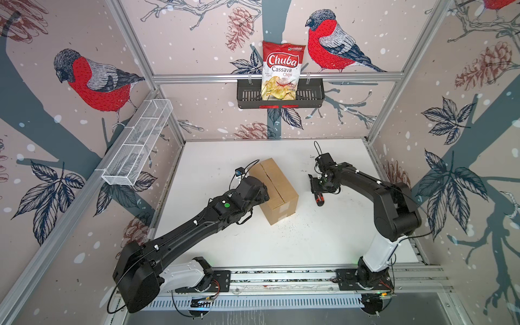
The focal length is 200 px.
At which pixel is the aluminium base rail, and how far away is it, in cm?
(285, 281), 75.6 cm
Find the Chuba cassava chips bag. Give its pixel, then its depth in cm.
(275, 87), 89.0 cm
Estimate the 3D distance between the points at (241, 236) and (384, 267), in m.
0.54
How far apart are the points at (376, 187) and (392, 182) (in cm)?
65.7
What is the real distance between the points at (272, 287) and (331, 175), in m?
0.47
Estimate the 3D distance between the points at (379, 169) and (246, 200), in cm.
89.3
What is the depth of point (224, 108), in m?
1.12
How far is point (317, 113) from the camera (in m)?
1.15
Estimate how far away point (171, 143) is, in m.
1.18
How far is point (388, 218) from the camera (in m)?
0.49
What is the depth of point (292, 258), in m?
0.82
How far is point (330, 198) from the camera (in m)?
0.97
